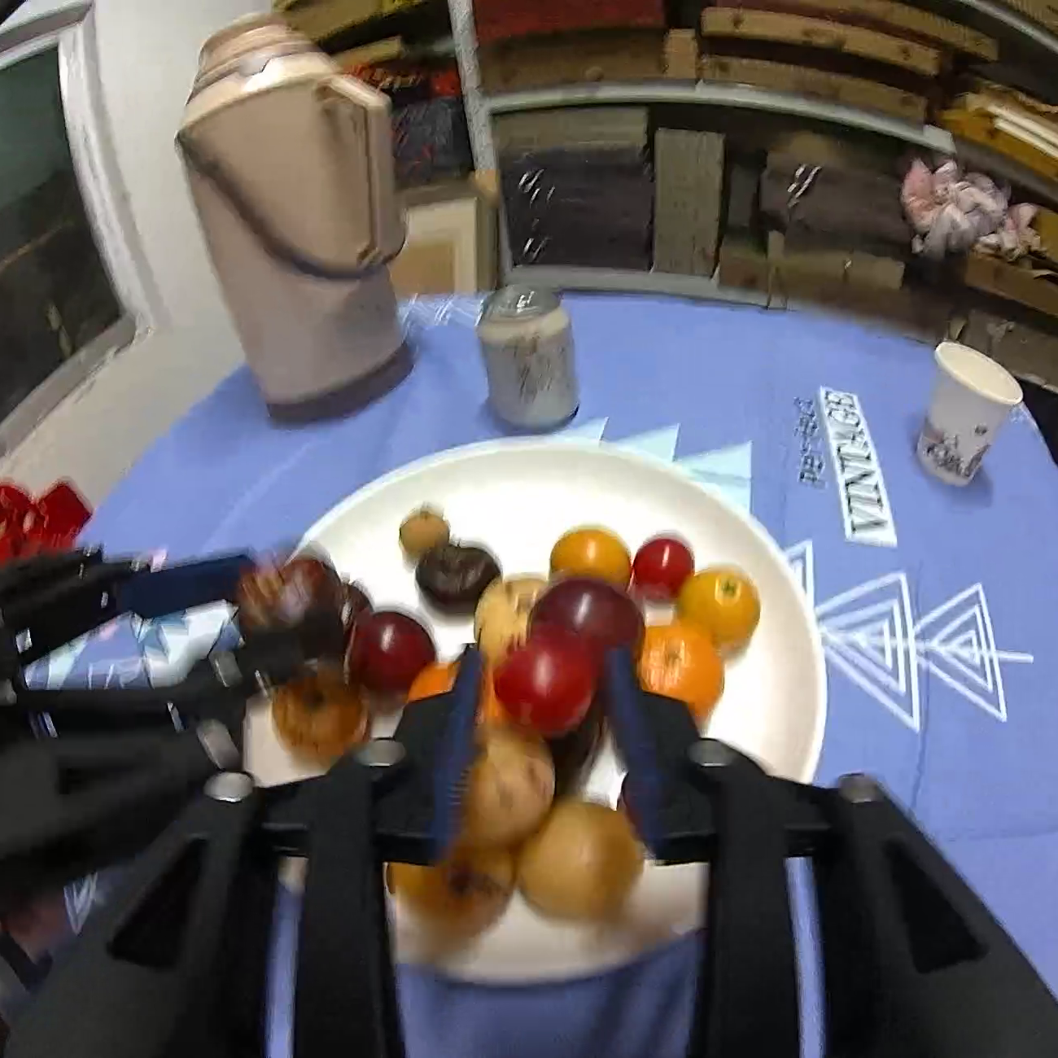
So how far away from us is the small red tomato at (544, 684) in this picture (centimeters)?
about 12.6 cm
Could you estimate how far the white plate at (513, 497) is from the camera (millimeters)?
about 279 mm
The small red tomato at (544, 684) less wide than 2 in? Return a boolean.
true
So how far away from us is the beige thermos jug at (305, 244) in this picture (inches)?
about 11.6 in
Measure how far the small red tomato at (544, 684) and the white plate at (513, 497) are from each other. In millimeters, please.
about 165 mm
